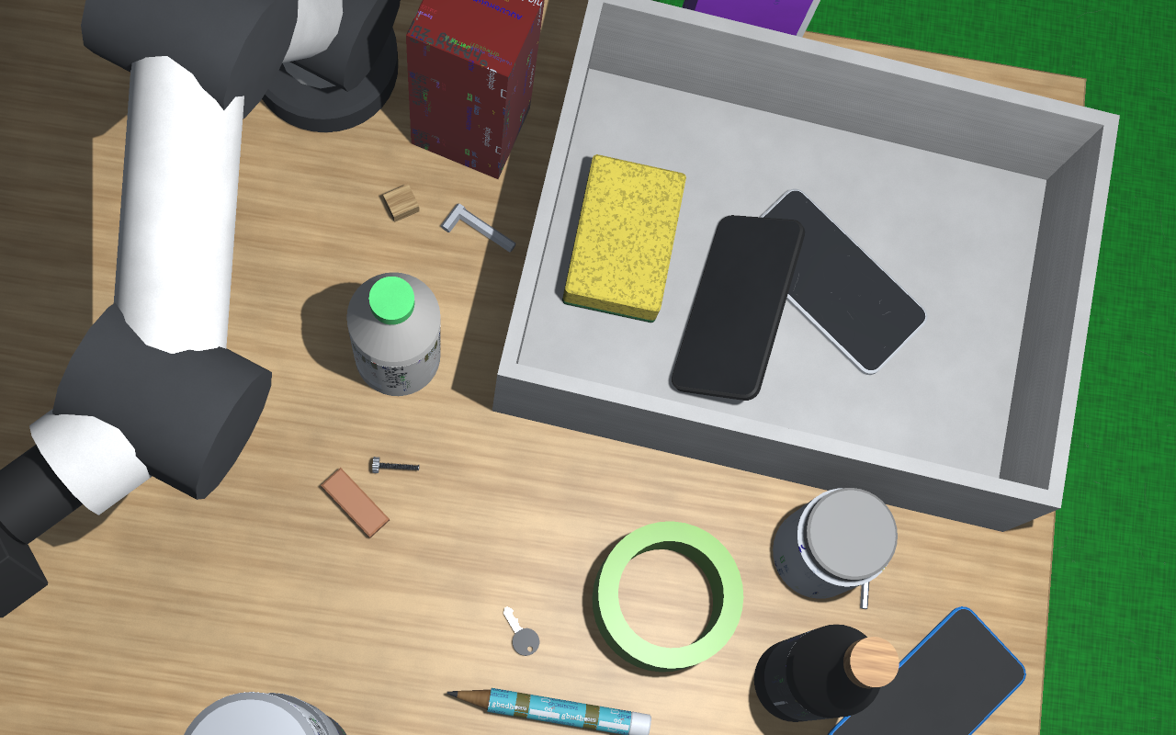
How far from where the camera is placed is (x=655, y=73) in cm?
128.2

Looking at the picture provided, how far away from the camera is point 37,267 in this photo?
1225mm

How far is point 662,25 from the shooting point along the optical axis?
47.25 inches

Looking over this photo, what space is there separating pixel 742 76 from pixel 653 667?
17.82 inches

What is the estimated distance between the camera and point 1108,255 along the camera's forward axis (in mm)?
2132

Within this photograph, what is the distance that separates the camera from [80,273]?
1227 mm

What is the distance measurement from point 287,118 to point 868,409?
19.72 inches

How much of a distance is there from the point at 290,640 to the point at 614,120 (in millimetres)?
472

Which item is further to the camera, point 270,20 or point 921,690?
point 921,690

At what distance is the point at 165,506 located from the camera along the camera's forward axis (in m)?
1.192

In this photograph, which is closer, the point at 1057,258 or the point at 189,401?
the point at 189,401

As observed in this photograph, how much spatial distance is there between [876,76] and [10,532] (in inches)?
26.85

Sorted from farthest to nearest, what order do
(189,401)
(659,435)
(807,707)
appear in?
(659,435) → (807,707) → (189,401)

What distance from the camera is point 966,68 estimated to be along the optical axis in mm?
1332

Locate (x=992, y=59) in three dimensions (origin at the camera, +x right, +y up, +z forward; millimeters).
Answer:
(543, 413, 2184)

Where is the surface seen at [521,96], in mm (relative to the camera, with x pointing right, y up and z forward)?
(-49, 200, 1199)

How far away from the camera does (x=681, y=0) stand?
2.165m
